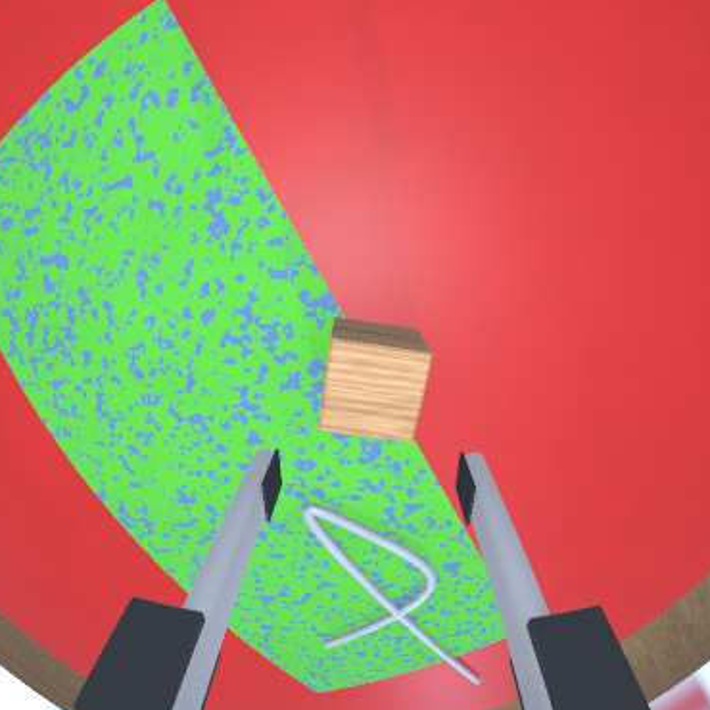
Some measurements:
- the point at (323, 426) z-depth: 16.9 centimeters.
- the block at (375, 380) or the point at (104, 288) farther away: The point at (104, 288).
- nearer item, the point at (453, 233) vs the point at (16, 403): The point at (453, 233).
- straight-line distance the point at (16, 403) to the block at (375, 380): 24.8 centimeters.
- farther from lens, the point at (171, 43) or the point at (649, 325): The point at (649, 325).
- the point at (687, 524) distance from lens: 25.3 centimeters.
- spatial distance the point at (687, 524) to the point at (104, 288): 47.0 centimeters.
